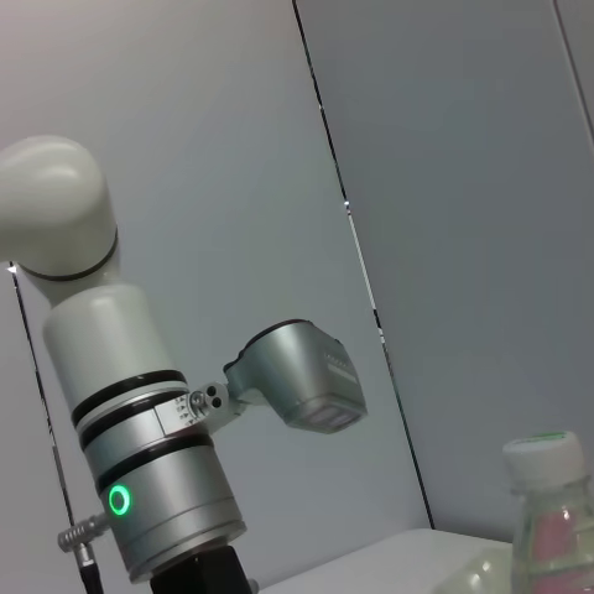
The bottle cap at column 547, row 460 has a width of 31 millimetres.
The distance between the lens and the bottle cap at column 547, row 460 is 308 millimetres.
